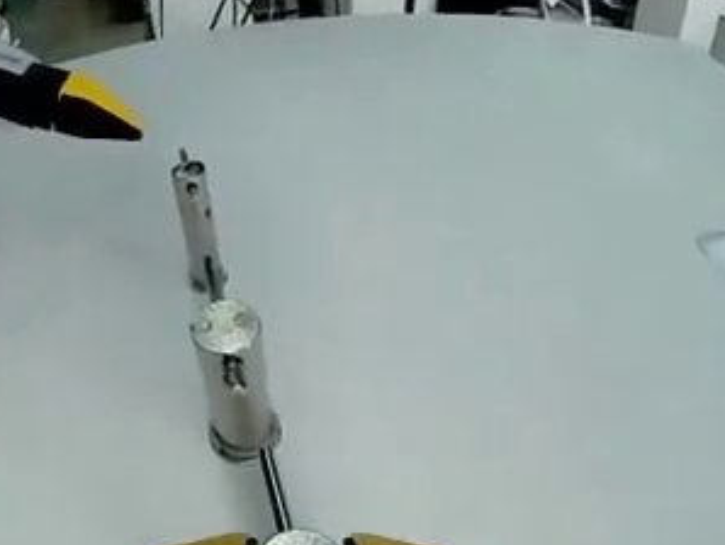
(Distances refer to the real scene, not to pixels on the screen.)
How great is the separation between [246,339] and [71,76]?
178 mm

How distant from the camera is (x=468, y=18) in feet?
1.997

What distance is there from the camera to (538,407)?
20.1cm

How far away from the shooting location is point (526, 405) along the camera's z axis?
202 mm

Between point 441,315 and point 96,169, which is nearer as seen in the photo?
point 441,315

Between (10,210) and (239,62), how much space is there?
0.256 metres

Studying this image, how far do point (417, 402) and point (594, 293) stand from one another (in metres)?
0.123

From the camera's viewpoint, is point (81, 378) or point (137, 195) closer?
point (81, 378)

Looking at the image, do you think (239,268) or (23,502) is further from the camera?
(239,268)

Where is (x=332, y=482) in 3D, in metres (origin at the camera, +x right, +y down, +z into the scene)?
(-0.009, 0.074, 0.171)

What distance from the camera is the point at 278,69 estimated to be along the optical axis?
428 millimetres

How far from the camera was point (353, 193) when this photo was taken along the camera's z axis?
0.296 m

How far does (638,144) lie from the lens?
393mm

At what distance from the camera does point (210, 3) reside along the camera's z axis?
173.1cm

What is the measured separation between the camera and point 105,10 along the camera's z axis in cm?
299.4

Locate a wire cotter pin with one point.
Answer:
(271,487)

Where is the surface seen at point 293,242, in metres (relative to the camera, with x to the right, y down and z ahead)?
(-0.035, -0.016, 0.262)

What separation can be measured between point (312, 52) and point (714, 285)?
393mm
